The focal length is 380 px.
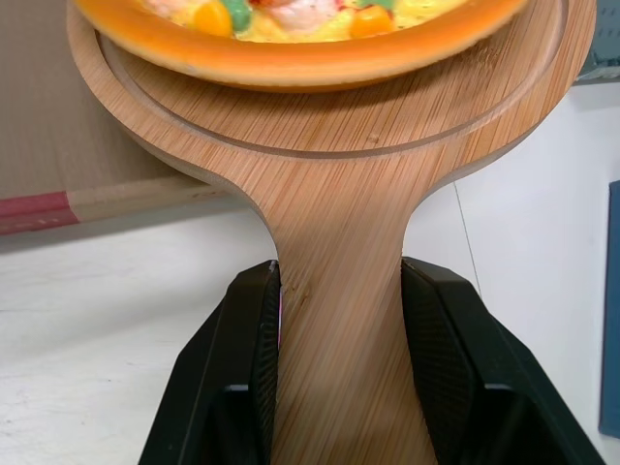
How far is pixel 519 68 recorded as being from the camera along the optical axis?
11.8cm

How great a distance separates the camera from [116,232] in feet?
0.570

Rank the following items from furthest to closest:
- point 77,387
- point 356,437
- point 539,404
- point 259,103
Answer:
1. point 77,387
2. point 259,103
3. point 356,437
4. point 539,404

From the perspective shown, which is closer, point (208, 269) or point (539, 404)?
point (539, 404)

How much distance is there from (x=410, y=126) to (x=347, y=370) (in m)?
0.070

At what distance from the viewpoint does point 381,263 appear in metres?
0.095

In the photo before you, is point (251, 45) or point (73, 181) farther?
point (73, 181)

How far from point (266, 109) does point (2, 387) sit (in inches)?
6.16

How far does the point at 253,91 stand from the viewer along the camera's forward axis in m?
0.113

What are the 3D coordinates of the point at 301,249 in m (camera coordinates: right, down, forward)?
(-0.003, 0.004, 0.097)

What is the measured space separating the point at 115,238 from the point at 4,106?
7.9 centimetres

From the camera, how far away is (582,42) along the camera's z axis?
0.125 metres

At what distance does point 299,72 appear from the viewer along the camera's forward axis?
92 mm

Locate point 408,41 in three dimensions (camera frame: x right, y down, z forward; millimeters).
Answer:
(25, -49, 96)

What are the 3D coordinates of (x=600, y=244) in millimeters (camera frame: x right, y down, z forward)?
(279, 11, 362)

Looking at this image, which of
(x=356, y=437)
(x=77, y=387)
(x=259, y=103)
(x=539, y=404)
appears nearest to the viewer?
(x=539, y=404)

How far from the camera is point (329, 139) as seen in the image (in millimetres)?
108

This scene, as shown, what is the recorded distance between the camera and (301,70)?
92mm

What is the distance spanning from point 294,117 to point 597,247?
0.377 metres

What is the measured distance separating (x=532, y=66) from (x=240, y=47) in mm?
92

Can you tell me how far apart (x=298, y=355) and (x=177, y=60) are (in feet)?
0.257

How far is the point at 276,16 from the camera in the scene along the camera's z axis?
109 mm
